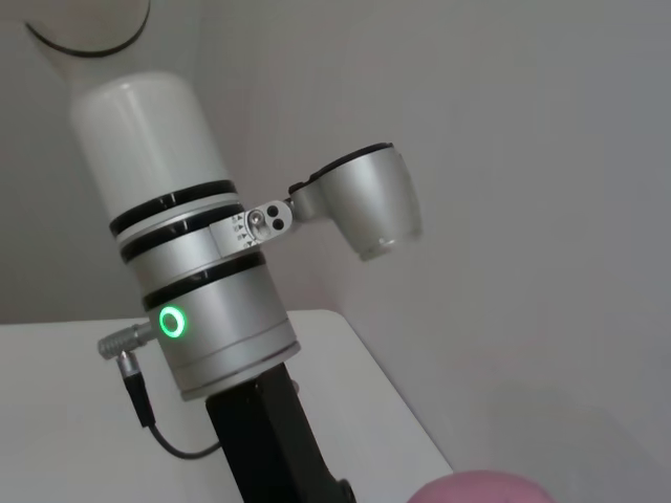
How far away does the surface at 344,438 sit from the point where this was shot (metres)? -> 0.649
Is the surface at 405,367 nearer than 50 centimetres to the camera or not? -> no
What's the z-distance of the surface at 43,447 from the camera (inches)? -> 22.2
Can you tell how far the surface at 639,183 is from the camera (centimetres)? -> 43.3
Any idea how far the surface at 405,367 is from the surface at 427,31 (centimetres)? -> 36.1
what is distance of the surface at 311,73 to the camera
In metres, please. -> 0.869
